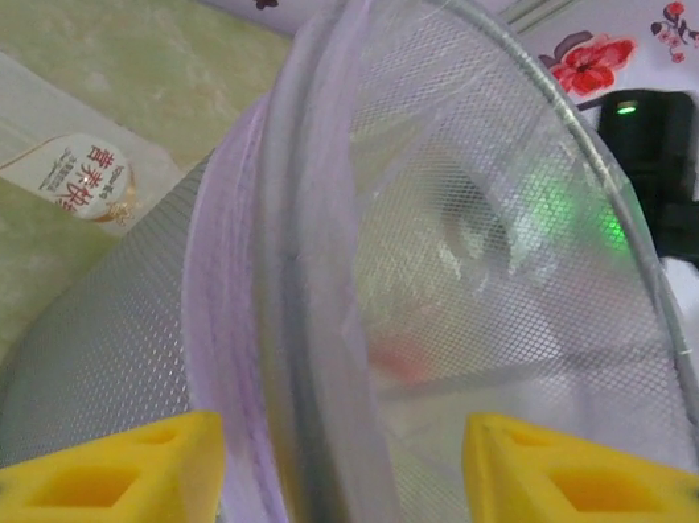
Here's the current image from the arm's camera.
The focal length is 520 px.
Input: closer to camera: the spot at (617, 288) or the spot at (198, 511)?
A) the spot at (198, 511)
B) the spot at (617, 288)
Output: A)
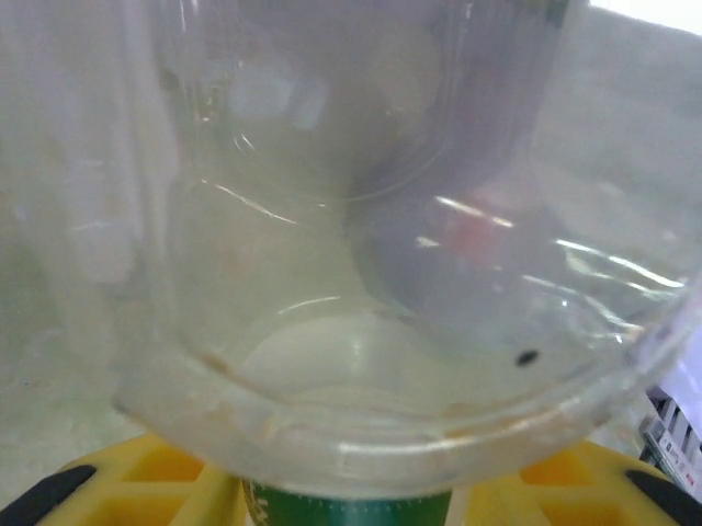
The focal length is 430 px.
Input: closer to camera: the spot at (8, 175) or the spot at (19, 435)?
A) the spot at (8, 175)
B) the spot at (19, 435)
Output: B)
